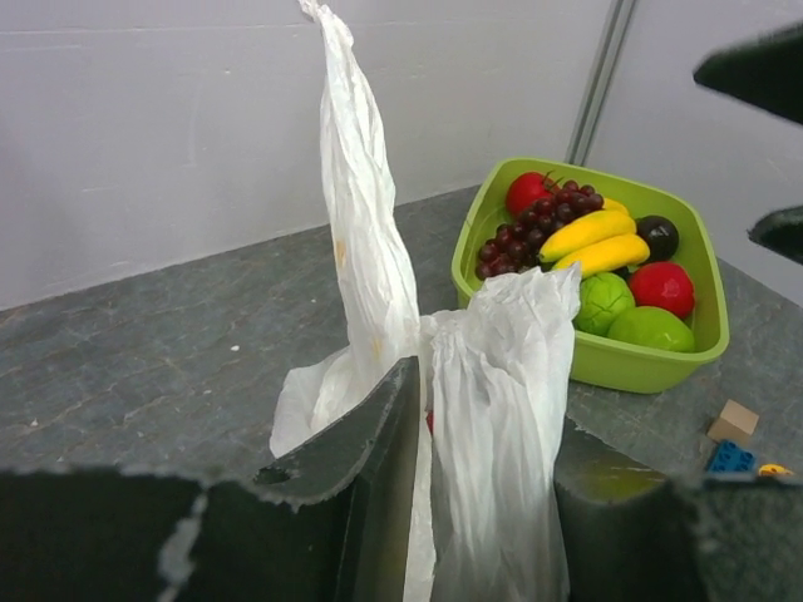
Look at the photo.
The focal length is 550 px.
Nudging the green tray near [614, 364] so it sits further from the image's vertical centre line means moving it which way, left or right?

Right

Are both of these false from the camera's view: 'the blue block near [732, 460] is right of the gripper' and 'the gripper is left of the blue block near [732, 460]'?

No

